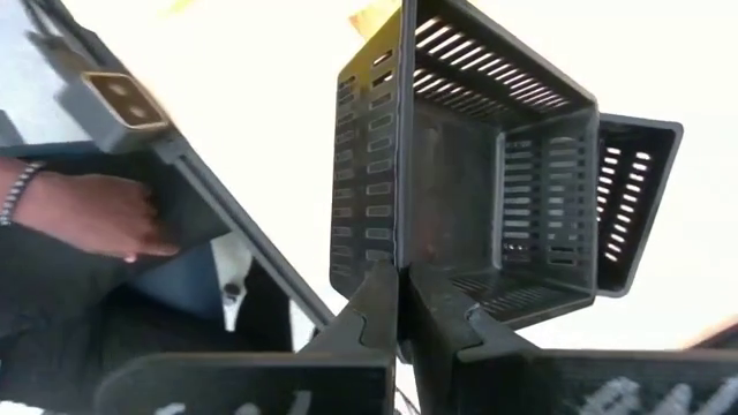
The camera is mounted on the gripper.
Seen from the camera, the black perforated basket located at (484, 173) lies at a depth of 239 mm.
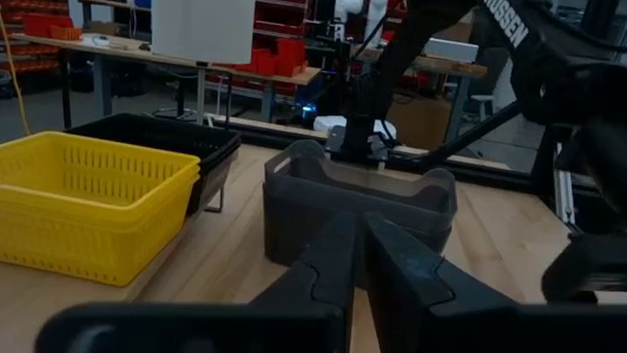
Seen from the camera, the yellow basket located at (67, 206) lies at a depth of 260 mm.
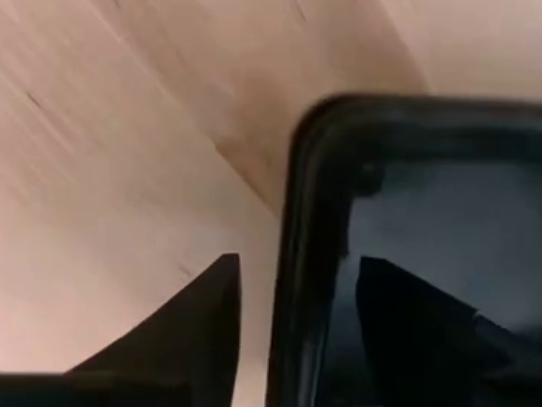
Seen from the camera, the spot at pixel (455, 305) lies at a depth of 80 mm.
